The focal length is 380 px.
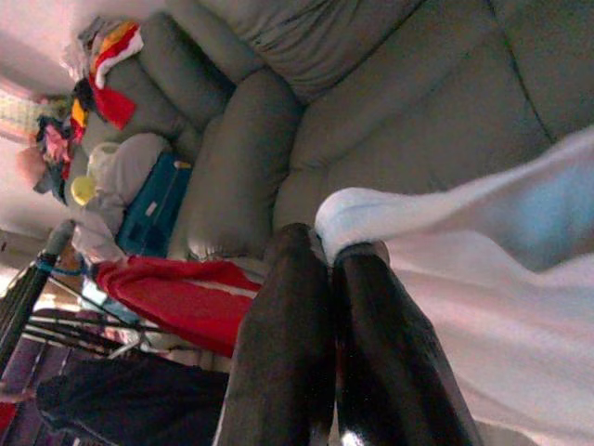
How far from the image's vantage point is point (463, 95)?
52.9 cm

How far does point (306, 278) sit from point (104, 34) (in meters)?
1.346

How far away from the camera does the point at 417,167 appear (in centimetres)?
56.0

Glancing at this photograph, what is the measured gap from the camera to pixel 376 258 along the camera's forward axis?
7.4 centimetres

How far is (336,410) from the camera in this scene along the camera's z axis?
67 millimetres

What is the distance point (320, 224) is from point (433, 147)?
1.659 feet

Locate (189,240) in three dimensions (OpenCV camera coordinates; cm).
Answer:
(-25.2, 4.2, 87.0)

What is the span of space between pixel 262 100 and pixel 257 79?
0.082m

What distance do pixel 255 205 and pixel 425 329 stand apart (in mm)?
789

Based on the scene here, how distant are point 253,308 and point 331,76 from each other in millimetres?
880

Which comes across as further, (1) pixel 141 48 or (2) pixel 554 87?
(1) pixel 141 48

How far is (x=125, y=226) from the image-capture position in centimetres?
103.9

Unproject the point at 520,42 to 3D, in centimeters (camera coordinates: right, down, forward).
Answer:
(29.1, -23.5, 48.7)

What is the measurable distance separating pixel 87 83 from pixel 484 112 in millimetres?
1133

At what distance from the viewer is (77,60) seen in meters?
1.313

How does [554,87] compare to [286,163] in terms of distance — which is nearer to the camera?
[554,87]

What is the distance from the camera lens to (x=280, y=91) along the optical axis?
97.9 cm

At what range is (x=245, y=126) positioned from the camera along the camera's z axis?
943mm

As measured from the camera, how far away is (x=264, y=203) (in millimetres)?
851

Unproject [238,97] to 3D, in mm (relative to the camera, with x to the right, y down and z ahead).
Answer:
(-158, -330, 993)
